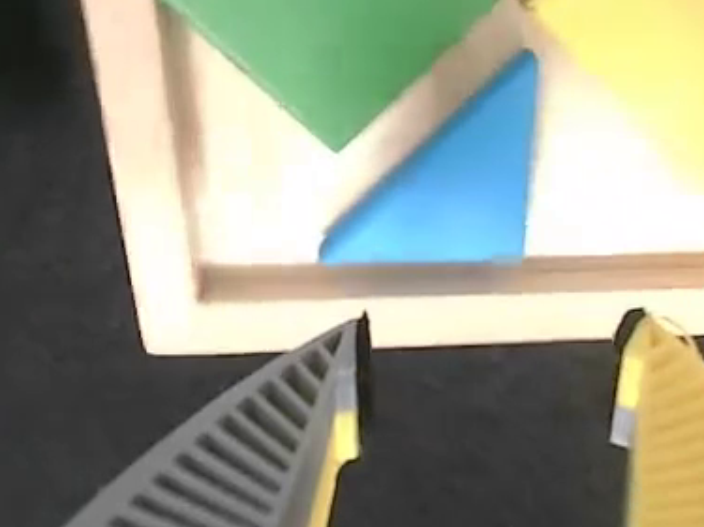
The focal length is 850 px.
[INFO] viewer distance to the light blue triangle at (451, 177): 0.142 m
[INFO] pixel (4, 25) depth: 0.131 m
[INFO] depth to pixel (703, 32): 0.129 m
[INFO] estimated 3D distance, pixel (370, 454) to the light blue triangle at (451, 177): 0.062 m
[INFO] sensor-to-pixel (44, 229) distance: 0.148 m
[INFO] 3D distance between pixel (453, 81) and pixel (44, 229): 0.073 m
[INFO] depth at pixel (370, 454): 0.172 m
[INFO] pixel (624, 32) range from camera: 0.128 m
